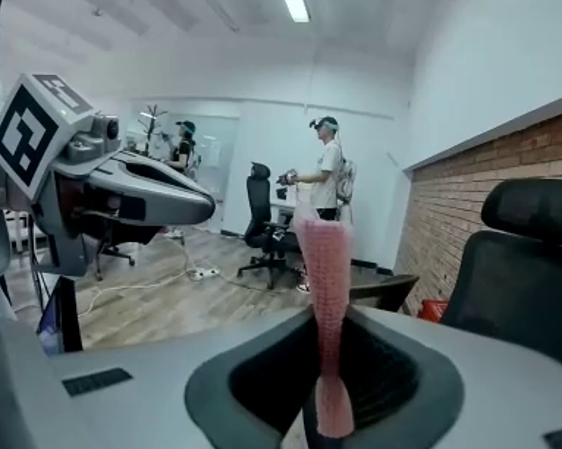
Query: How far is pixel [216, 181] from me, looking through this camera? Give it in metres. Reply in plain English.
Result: Pixel [216, 181] sits about 3.90m away.
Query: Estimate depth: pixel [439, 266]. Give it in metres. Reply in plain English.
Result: Depth: 1.36m.
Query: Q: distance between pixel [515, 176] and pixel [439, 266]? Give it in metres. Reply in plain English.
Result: It comes to 0.93m.
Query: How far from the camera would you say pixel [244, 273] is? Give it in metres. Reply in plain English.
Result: 2.55m or so.
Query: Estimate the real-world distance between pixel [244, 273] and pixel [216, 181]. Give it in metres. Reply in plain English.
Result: Roughly 2.01m.
